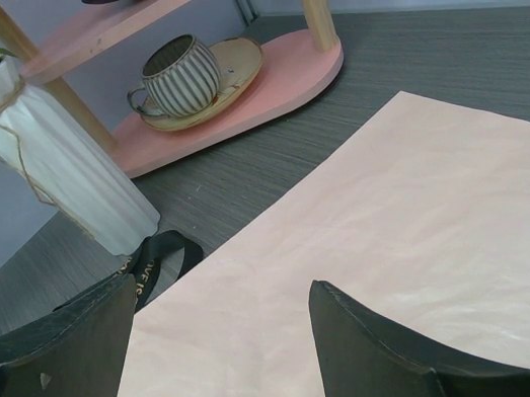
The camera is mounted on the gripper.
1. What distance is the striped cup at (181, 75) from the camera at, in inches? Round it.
19 inches.
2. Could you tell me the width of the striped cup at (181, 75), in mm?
123 millimeters.
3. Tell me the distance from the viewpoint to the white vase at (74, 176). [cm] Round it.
40 centimeters.
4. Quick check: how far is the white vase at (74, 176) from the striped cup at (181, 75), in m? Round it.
0.19 meters.
